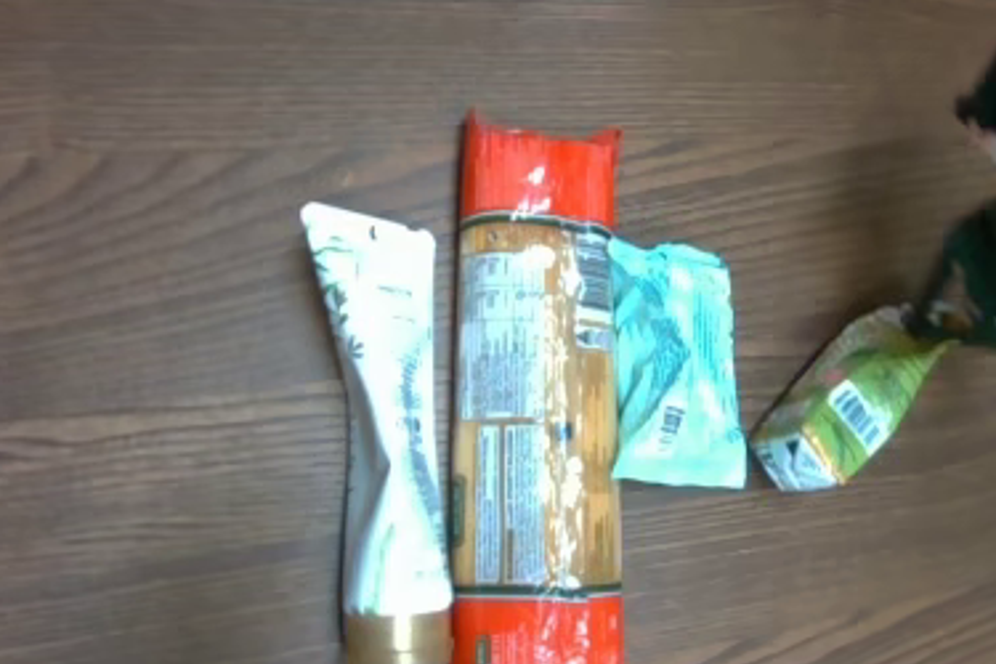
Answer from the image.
In a mirror-image copy of the picture, is the green packet near column 830, row 423 farther left than the white tube near column 375, row 258?
Answer:
yes
From the camera's view, the space between the green packet near column 830, row 423 and the white tube near column 375, row 258 lies on which side of the white tube near column 375, row 258, left or right?
Answer:
right
